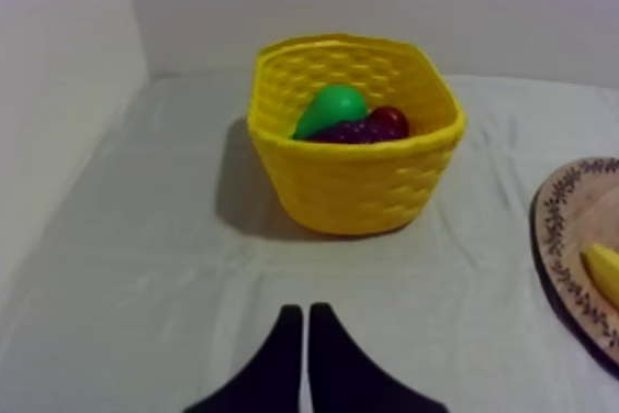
is the yellow basket thinner than 30 cm across
=> Yep.
From where this photo was taken, how far away is the wooden board in cm? Number only.
=> 37.9
how far away is the yellow basket from the camera in this shot
Measure in cm. Number only.
=> 33.7
